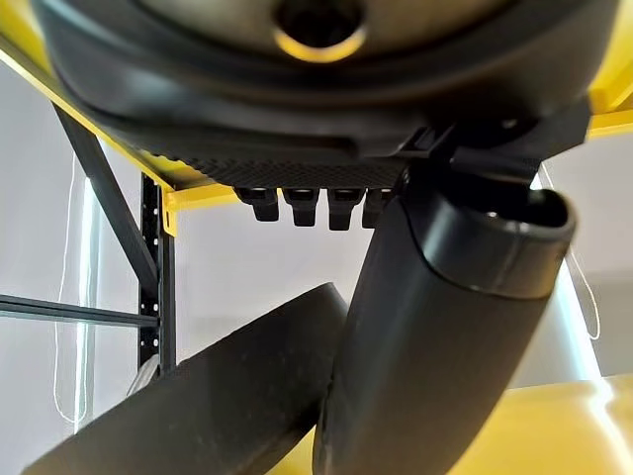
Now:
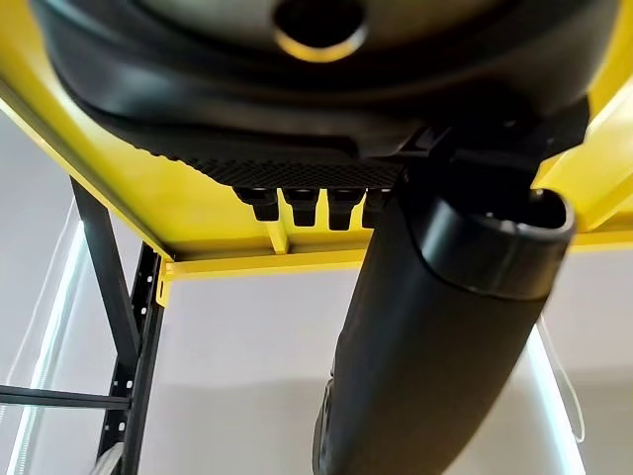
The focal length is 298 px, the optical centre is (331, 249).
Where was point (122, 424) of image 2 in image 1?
[155, 340]
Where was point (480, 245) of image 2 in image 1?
on the gripper
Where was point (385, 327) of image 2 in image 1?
on the gripper
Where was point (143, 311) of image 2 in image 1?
[155, 242]
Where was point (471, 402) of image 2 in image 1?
on the gripper
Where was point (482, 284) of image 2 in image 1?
on the gripper
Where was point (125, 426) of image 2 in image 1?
[158, 341]
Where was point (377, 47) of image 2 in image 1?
on the gripper
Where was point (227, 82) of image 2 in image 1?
on the gripper
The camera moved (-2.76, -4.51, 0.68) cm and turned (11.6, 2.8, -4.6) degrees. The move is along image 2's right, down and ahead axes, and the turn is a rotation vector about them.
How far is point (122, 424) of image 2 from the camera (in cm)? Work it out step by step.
In image 1: (155, 340)
Lens distortion: small
Without the rotation = (155, 340) rotated by (-11.6, -2.8, 4.6) degrees = (108, 398)
Parallax in y = 398 - 424 = -26 px
Pixels from centre = 398 - 249 = 149 px
Depth = (focal length · move down - pixels from centre · move ahead) / parallax = (298 · (-4.51) - 149 · 0.68) / (-26) = (-1343.98 - 101.32) / (-26) = -1445.3 / (-26) = 55.6 cm
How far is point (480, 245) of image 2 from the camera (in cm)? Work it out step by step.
In image 1: it moves with the camera, so can't triangulate
Depth ≈ 5.7 cm
